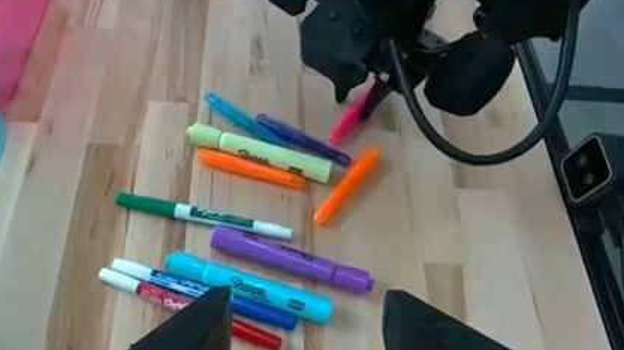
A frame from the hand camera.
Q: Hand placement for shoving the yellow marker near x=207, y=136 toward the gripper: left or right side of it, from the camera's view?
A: left
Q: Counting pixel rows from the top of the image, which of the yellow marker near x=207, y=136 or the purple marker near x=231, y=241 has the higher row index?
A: the purple marker
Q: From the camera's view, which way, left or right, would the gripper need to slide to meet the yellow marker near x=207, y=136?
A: left
